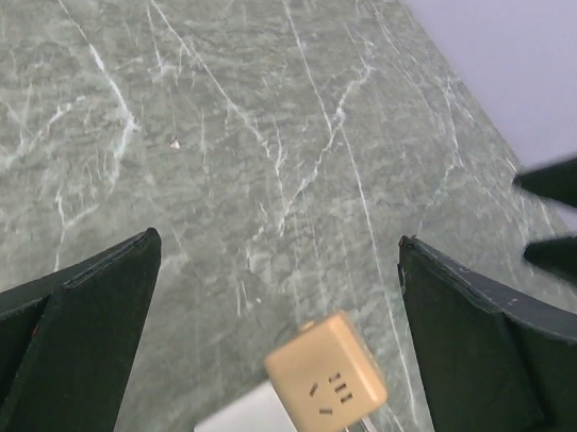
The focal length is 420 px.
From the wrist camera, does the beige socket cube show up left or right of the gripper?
right
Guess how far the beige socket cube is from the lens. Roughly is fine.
about 242 mm
